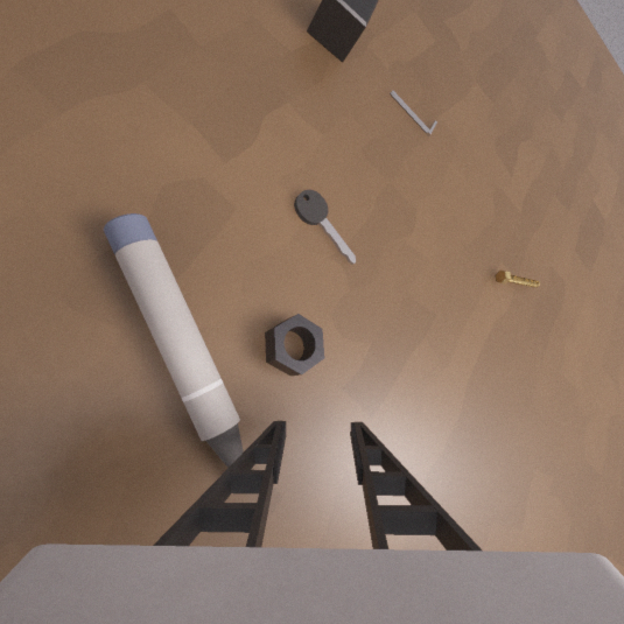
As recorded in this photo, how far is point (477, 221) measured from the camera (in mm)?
280

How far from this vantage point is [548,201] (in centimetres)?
33.8

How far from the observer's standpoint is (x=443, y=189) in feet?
0.881

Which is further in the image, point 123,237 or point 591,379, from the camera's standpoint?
point 591,379

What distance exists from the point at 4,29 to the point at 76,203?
0.264ft

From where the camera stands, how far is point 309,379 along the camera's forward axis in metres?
0.185

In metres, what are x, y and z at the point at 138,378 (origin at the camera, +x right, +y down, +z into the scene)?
(-0.072, 0.028, 0.150)

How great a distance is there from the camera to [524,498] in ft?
0.784

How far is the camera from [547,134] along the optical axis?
365mm

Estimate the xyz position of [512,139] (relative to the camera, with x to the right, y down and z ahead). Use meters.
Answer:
(0.185, -0.159, 0.331)

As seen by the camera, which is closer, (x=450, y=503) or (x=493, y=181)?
(x=450, y=503)

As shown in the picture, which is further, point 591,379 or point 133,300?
point 591,379

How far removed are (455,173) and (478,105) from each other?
89mm

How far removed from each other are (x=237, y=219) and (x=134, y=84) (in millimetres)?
79

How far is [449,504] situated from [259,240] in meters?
0.187

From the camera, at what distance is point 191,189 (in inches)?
7.00

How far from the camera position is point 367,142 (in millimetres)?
242
